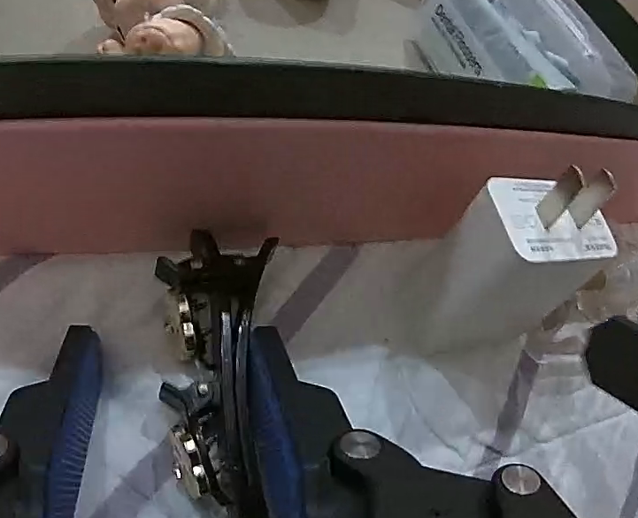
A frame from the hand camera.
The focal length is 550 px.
From the lens, pixel (304, 91) is about one hundred three millimetres away.
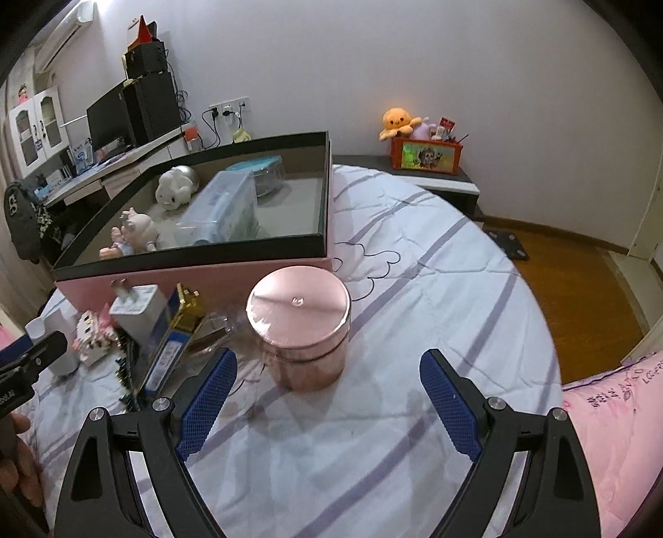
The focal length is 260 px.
From the lens, pixel (128, 234) is about one hundred ninety-two millimetres away.
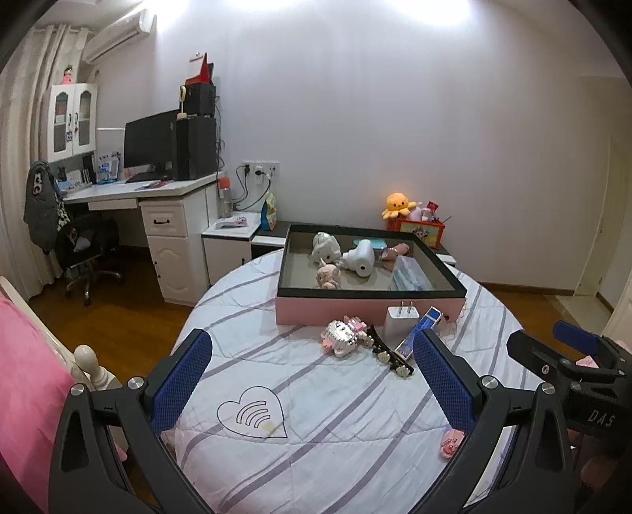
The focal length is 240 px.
From the lens, pixel (192, 396) is about two hundred two millimetres away.
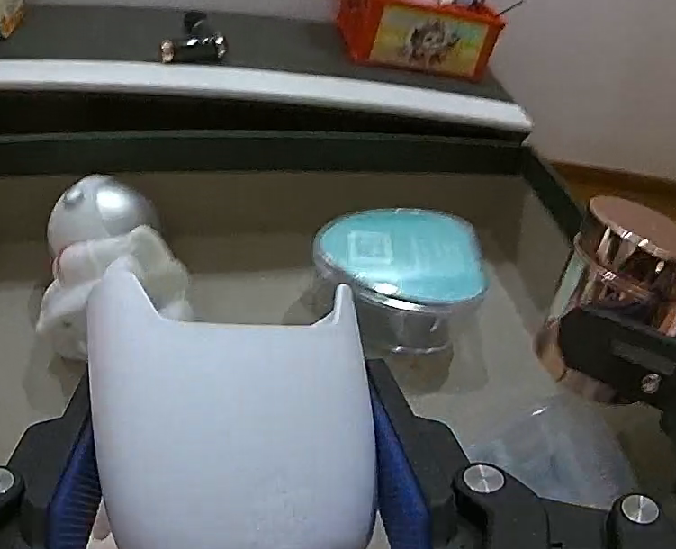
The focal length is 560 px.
From the lens, pixel (452, 297) is about one hundred ninety-four millimetres away.
